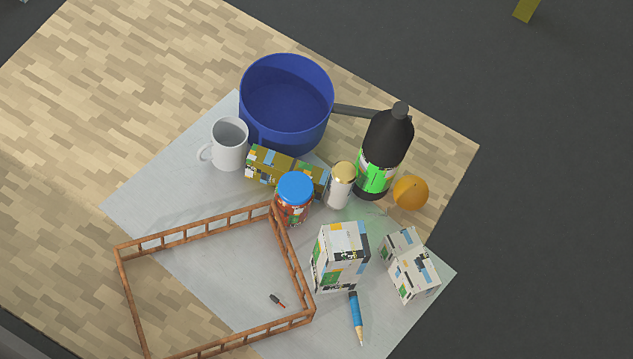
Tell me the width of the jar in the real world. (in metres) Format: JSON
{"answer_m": 0.07}

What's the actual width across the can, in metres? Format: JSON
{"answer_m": 0.05}

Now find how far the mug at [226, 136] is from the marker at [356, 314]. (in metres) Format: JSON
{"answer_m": 0.47}

